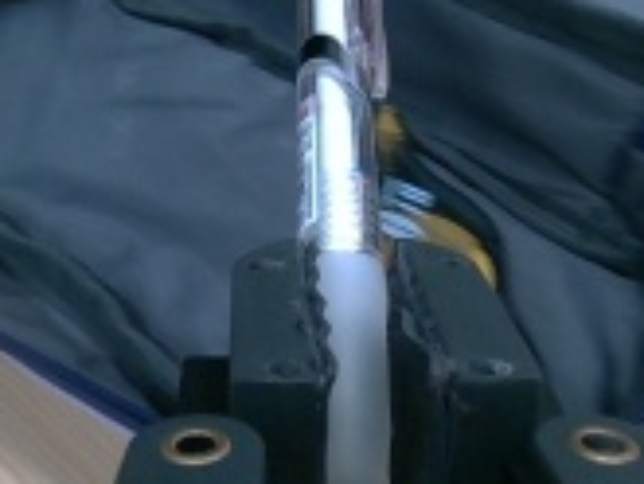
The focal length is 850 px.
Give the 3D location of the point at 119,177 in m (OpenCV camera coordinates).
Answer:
(-0.050, -0.016, 0.207)

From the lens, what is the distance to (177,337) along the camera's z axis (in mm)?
175

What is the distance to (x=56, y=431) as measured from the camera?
17.6 centimetres

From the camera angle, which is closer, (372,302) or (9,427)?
(372,302)

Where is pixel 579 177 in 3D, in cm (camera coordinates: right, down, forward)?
(5.9, -1.5, 19.8)

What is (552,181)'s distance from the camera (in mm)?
203

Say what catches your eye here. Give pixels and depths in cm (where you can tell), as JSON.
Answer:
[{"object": "clear pen", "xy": [333, 122]}, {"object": "open dark pencil case", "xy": [44, 146], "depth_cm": 21.2}]

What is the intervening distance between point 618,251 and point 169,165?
0.355 ft

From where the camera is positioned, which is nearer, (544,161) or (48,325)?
(48,325)

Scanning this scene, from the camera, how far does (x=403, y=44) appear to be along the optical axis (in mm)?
214

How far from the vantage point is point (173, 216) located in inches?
7.84

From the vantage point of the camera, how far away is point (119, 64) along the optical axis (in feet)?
0.774

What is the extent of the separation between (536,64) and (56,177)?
11.5 centimetres

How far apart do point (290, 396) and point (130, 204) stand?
0.443ft

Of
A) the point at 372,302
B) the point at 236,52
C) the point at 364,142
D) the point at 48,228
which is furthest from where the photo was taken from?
the point at 236,52

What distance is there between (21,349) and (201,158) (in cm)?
7.5

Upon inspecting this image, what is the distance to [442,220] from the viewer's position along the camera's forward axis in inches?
7.35

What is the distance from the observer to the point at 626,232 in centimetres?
19.5
